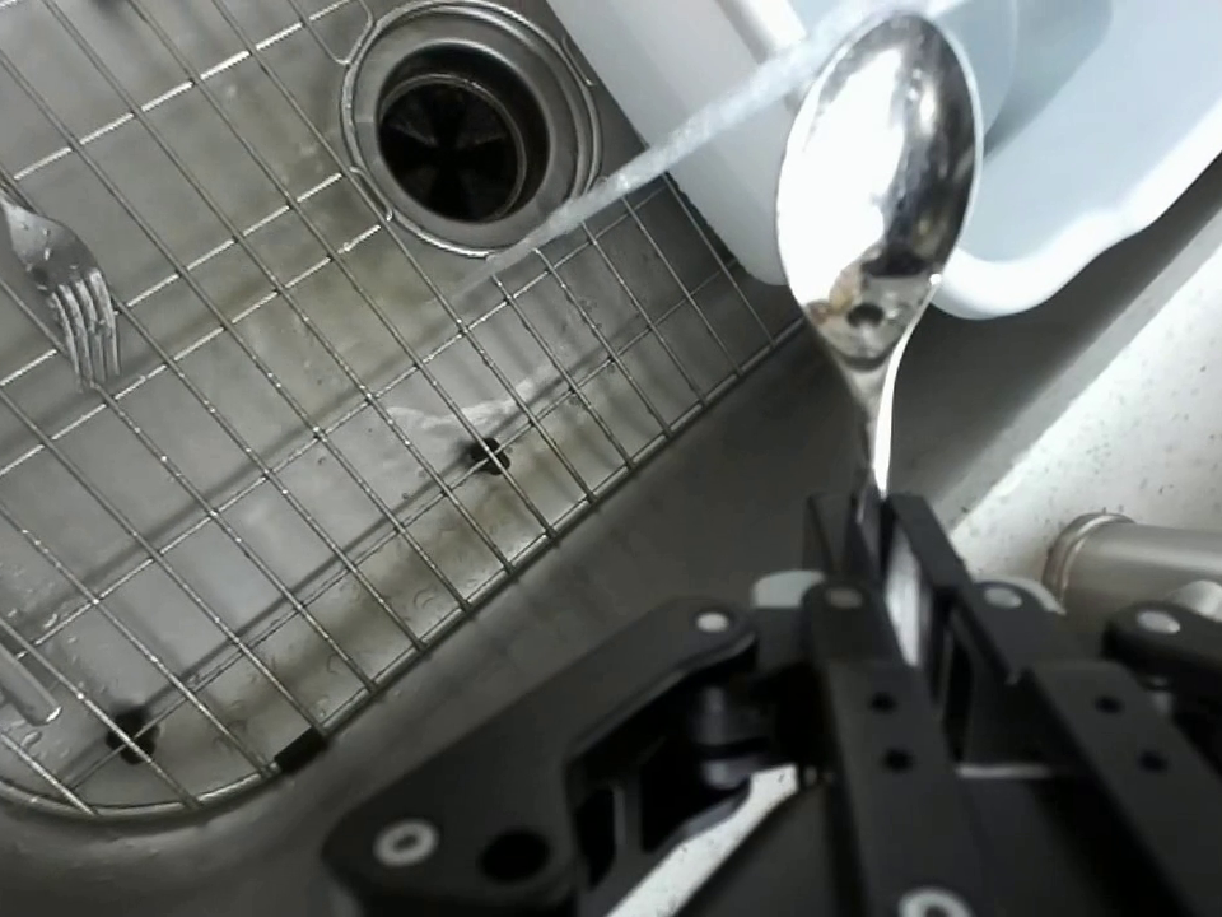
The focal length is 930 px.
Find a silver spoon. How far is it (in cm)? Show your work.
Pixel: (880, 177)
Opposite edges: (776, 218), (942, 267)
Span in pixels = sqrt((942 - 776)**2 + (267 - 218)**2) = 173 px
True span ~ 3.0 cm
Distance = focal length * true span / span in pixels = 930 * 3.0 / 173 = 16.1 cm
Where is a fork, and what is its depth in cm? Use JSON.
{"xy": [65, 279], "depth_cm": 36.9}
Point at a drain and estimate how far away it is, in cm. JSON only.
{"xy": [455, 142], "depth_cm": 46.1}
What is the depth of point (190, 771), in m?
0.393
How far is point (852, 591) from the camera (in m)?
0.129
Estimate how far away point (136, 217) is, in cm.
38.2
